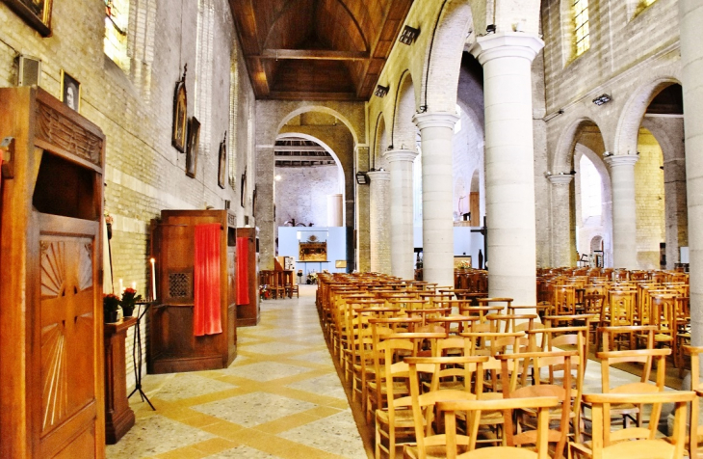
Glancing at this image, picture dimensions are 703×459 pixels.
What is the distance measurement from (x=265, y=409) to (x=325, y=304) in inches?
184

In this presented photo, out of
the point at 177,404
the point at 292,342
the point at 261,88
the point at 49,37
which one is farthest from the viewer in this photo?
the point at 261,88

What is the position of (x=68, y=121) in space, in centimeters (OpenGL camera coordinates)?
(-130, 49, -223)

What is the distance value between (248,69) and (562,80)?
10.4 meters

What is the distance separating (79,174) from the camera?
2684mm

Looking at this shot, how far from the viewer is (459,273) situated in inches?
510

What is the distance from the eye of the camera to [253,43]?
1437 cm

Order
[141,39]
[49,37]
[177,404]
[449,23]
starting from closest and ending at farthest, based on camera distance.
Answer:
[49,37] < [177,404] < [141,39] < [449,23]

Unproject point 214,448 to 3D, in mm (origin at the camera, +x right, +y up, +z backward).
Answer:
(-960, -1533, -3393)

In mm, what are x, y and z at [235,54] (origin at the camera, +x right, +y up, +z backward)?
(-3186, 4799, -13312)

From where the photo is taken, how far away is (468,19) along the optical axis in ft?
34.5

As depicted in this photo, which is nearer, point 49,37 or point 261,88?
point 49,37

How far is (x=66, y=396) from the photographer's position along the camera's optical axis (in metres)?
2.25

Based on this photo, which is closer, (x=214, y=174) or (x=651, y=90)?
(x=214, y=174)

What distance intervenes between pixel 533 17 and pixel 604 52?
8508 millimetres

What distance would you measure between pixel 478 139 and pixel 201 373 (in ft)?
63.1

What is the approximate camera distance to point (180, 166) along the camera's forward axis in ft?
24.8

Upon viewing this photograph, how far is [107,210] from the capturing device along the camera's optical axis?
4648 millimetres

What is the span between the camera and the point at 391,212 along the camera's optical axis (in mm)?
14875

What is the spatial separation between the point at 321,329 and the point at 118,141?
5.14 metres

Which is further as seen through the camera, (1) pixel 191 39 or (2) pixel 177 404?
(1) pixel 191 39

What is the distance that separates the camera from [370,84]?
17703mm

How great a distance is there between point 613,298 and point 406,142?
9.39 meters
